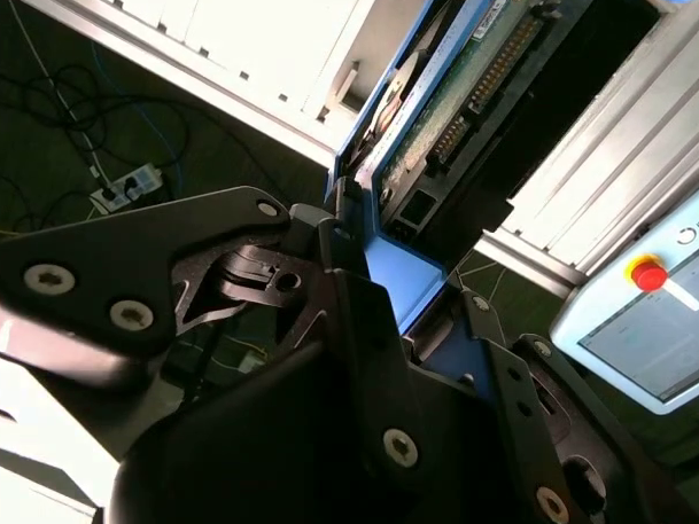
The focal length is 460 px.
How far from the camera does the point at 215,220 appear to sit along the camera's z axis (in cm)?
9.7

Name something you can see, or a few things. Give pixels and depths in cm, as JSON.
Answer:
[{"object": "power strip", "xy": [130, 186], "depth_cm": 134.7}, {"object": "pale control pendant", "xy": [660, 330], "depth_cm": 50.3}, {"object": "red button", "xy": [649, 273], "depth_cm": 44.5}, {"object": "disk", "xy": [465, 76], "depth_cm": 12.3}]

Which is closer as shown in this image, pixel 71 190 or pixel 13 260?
pixel 13 260

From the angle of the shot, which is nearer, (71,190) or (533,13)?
(533,13)

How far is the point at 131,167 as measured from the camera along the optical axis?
1338 mm

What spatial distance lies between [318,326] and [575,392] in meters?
0.07

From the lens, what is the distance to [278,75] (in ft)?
1.35

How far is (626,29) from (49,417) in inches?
5.23

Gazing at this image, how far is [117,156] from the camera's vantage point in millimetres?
1319

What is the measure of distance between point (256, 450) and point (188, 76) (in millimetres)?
425

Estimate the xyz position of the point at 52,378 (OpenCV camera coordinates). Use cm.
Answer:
(-4.3, 1.7, 6.5)

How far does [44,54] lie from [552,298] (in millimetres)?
1698

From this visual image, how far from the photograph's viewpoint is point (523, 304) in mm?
1577

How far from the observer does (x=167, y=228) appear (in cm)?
8.7

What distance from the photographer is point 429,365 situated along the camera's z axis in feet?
0.40

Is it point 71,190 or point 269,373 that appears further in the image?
point 71,190

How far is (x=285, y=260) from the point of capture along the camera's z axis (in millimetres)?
109

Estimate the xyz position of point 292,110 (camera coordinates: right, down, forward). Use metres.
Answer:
(-0.054, -0.144, 0.429)
